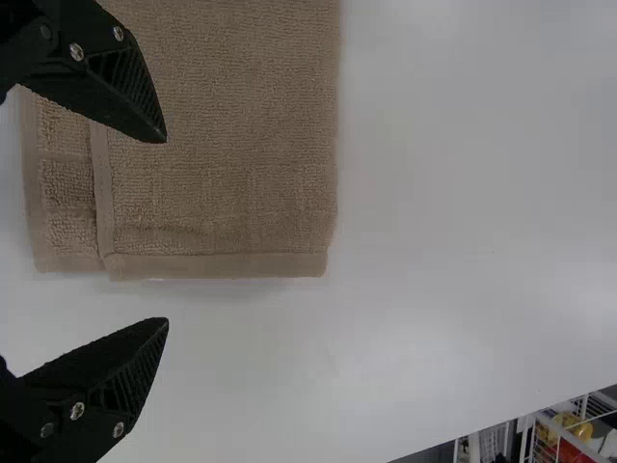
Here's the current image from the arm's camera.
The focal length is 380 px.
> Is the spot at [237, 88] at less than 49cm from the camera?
Yes
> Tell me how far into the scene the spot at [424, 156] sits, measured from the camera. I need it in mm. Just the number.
314
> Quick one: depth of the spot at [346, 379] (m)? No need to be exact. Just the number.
0.32
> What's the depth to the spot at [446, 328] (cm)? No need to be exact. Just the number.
35
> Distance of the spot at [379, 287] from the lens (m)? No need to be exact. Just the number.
0.32
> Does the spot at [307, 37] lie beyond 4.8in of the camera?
Yes
